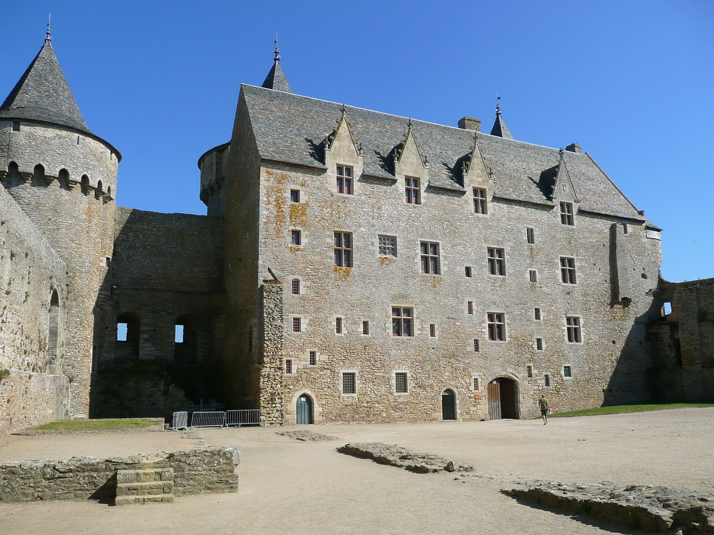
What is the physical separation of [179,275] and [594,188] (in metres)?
26.1

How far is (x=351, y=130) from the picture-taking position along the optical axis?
1234 inches

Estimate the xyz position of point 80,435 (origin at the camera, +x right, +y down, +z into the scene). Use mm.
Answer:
(-8687, 5287, 18930)

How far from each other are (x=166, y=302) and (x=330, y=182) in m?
10.6

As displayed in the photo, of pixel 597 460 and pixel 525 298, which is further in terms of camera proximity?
pixel 525 298

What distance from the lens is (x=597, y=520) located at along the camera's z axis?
8339 mm

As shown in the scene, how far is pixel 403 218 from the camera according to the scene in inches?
1193

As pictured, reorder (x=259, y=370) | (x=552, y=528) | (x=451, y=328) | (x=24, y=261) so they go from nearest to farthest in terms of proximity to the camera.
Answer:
(x=552, y=528) < (x=24, y=261) < (x=259, y=370) < (x=451, y=328)

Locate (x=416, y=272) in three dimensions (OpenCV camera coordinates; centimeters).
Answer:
(298, 22, 3003)

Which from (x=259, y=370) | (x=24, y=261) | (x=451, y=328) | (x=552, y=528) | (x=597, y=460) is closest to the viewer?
(x=552, y=528)

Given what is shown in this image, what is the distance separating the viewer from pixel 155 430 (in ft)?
68.1

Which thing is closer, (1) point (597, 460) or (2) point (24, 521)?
(2) point (24, 521)

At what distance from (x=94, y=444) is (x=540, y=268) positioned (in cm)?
2499

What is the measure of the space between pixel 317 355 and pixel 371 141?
12061 mm

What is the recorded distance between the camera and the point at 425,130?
35069 millimetres

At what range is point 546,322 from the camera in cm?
3312

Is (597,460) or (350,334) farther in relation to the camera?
(350,334)

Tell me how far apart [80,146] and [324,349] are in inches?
566

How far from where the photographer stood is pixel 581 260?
3523 centimetres

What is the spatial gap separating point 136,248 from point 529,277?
20933 mm

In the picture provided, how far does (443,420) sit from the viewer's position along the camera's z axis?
96.7 ft

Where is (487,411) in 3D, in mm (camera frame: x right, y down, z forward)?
(6698, 7390, 30850)

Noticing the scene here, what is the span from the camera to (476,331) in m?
30.9
